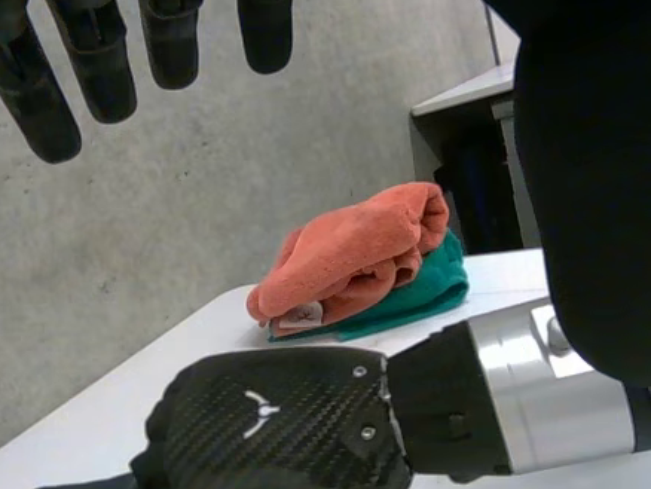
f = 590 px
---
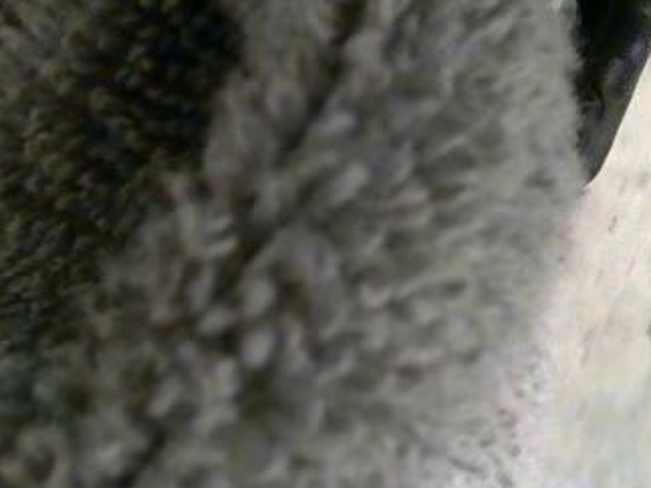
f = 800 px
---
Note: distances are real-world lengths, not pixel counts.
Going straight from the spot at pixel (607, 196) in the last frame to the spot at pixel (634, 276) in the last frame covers 0.054 metres.
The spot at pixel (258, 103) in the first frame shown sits 1.149 metres from the camera.
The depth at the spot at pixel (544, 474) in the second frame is 0.482 metres.
